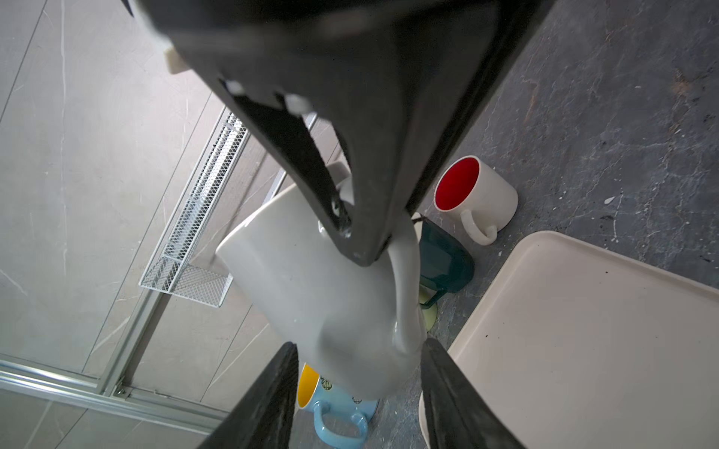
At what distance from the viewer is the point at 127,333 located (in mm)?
525

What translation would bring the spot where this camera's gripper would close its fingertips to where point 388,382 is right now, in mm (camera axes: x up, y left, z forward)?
(-27, -15, 29)

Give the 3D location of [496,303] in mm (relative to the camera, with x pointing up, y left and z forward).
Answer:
(-104, -167, 308)

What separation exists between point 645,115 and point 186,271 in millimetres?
710

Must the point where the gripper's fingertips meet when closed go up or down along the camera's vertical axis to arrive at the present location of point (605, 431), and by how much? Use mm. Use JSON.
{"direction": "down", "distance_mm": 102}

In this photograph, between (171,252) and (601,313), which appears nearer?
(601,313)

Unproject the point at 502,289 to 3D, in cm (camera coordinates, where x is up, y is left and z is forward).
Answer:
(-8.8, -17.5, 30.9)

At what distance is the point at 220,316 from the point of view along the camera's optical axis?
0.589 meters

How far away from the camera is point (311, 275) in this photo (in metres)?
0.101

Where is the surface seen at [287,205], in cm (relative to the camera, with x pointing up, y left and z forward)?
(0.3, 2.8, 9.7)

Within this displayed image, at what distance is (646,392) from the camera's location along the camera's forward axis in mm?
180

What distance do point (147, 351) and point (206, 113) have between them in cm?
51.7

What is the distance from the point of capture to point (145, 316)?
52.9 cm

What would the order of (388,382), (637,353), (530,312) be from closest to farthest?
(388,382) → (637,353) → (530,312)

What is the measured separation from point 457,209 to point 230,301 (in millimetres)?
536

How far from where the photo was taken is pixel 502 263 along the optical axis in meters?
0.330

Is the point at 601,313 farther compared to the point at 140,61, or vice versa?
the point at 140,61

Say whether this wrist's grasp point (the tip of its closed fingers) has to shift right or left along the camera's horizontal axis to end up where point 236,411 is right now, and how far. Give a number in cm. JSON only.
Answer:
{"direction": "left", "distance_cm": 2.9}

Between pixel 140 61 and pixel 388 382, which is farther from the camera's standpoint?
pixel 140 61

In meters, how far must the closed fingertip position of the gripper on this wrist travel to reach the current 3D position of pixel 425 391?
0.026

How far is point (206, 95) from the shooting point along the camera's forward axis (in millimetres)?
484

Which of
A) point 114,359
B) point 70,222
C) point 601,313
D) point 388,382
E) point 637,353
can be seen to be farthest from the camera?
point 114,359

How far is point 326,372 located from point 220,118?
0.516 m

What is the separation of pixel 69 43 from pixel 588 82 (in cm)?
81.0

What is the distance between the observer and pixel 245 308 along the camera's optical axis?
59.8 cm

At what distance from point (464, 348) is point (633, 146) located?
10.86 inches

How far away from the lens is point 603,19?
36.3cm
